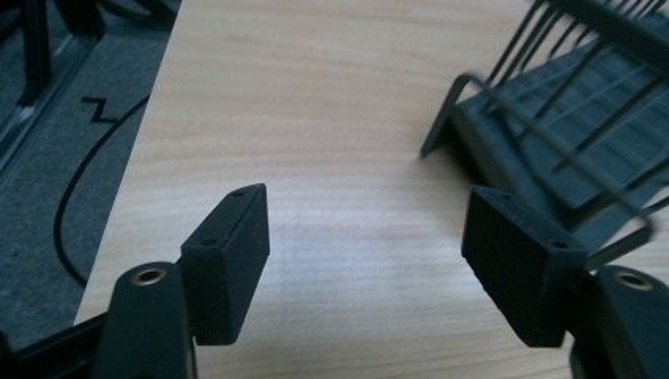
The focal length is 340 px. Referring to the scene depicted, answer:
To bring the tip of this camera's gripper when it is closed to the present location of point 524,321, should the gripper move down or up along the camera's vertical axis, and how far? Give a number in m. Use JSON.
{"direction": "down", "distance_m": 0.021}

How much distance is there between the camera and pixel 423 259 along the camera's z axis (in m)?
0.16

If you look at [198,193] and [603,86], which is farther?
[603,86]

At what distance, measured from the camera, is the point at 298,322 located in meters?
0.14

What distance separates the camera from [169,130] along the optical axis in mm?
186

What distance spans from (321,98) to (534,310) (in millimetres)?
173

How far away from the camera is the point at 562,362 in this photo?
0.476ft

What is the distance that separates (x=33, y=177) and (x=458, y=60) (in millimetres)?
1068

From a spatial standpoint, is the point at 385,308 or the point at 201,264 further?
the point at 385,308

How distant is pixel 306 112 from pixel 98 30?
1359 mm

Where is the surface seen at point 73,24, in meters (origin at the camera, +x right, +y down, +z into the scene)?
(-0.891, -0.564, 1.158)

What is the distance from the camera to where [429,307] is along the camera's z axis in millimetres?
152

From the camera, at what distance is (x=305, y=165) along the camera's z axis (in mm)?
185

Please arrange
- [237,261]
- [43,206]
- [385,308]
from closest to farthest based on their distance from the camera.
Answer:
[237,261] → [385,308] → [43,206]

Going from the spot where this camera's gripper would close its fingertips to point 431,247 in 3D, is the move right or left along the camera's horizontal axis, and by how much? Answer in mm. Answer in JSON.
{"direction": "right", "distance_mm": 38}

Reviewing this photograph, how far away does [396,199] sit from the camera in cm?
18.1

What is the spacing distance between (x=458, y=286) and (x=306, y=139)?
0.11m

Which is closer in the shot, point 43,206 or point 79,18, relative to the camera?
point 43,206

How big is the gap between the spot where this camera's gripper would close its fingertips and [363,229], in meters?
0.06

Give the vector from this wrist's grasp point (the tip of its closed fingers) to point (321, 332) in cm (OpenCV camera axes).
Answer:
(-1.5, 5.1, 2.6)

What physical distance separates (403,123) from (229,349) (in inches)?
6.09

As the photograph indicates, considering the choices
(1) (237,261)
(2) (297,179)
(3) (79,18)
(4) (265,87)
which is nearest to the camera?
(1) (237,261)

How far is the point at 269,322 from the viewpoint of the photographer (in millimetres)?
139

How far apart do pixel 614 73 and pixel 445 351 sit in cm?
19.5

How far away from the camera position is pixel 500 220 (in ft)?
0.28

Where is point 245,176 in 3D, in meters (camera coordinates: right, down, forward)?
(-0.046, -0.007, 0.176)

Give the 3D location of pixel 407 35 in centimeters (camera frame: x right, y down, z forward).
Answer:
(5.7, -12.1, 26.7)
